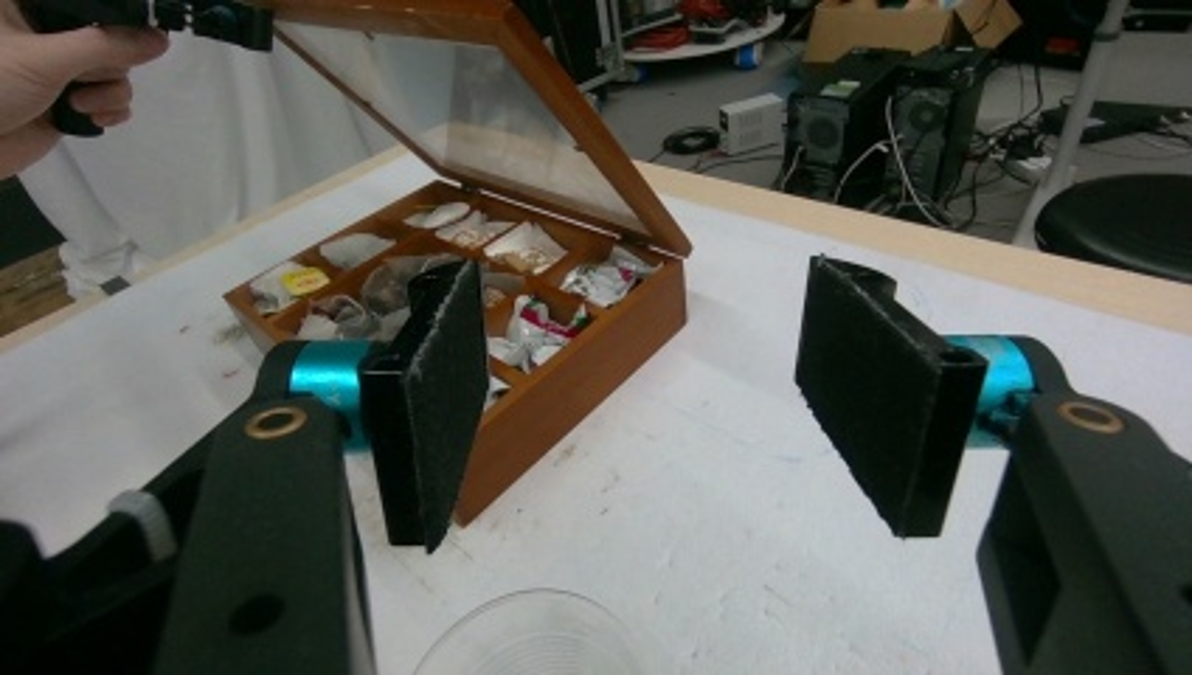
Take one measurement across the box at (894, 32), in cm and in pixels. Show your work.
Actual size ≈ 70.1 cm
Edges: (811, 32), (1013, 32)
Size in pixels = 1013 - 811 = 202 px
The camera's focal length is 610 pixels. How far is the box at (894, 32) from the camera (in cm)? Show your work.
Depth = focal length × actual size / size in pixels = 610 × 70.1 / 202 = 211.7 cm
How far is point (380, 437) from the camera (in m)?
0.076
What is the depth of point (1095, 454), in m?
0.066
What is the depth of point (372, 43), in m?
0.339
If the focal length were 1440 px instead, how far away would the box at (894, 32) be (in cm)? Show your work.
Depth = focal length × actual size / size in pixels = 1440 × 70.1 / 202 = 499.7 cm
